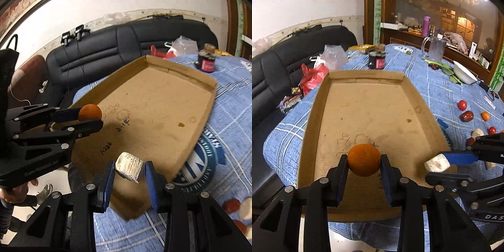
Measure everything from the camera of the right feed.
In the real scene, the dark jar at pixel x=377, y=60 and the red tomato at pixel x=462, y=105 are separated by 11.7 in, point to point.
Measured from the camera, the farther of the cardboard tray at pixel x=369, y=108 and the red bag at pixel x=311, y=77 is the red bag.
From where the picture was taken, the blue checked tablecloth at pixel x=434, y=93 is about 12.7 in away.
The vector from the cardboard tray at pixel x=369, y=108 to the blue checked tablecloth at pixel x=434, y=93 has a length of 8.4 in.
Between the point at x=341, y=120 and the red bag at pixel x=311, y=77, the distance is 24.7 in.
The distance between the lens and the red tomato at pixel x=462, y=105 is 11.1 in.
